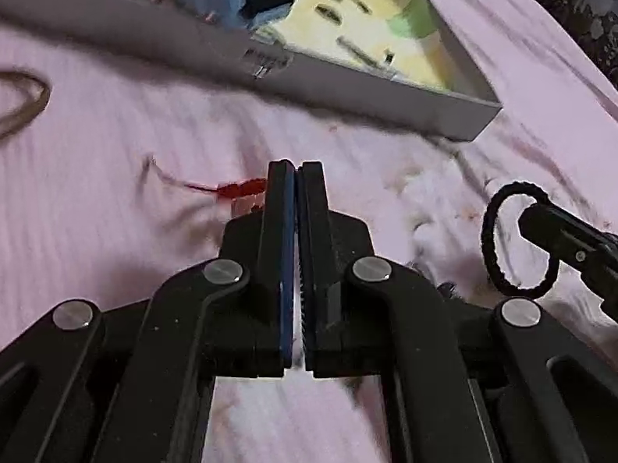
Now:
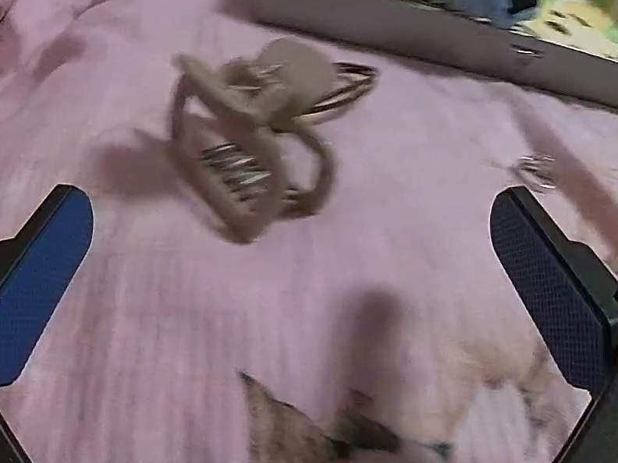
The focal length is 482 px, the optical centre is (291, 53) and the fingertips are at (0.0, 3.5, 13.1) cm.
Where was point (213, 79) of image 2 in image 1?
out of view
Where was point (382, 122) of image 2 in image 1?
[50, 162]
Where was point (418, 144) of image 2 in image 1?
[86, 200]
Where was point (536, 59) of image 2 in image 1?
[280, 69]
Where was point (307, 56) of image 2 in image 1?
out of view
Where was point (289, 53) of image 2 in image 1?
out of view
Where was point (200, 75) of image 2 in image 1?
out of view
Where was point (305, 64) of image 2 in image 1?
out of view
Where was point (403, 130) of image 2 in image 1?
[75, 175]
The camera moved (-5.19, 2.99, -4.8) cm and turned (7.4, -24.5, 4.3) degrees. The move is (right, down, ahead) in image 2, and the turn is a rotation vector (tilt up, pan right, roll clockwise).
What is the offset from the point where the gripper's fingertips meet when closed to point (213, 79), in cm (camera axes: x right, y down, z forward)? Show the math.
In image 1: out of view, so can't triangulate
Estimated depth ≈ 14.3 cm
Right of the camera = (x − centre x) × depth ÷ focal length = (213 − 291) × 14.3 ÷ 482 = -2.3 cm
Down from the camera = (y − centre y) × depth ÷ focal length = (79 − 53) × 14.3 ÷ 482 = 0.8 cm
Offset = (right, down, depth) − fingertips = (-2.3, 0.8, 14.3) − (0.0, 3.5, 13.1) = (-2.3, -2.7, 1.2) cm
Is that point where the fingertips would close? no
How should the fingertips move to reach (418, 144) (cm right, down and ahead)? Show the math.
In image 1: (86, 200)
Lens distortion: noticeable, but triangulation still works here
Corrected for the turn = (86, 200) rotated by (-7.4, 24.5, -4.3) degrees = (312, 264)
Disparity in y = 264 − 144 = 120 px
Pixels from centre = 264 − 53 = 211 px
Depth = (focal length × move down − pixels from centre × move ahead) ÷ disparity = (482 × 2.99 − 211 × (-4.8)) ÷ 120 = (1441.18 − (-1012.8)) ÷ 120 = 2453.98 ÷ 120 = 20.4 cm
Right of the camera ≈ 5.6 cm
Down from the camera ≈ 4.0 cm
Offset = (right, down, depth) − fingertips = (5.6, 4.0, 20.4) − (0.0, 3.5, 13.1) = (5.6, 0.5, 7.3) cm
Is that point where the fingertips would close? no
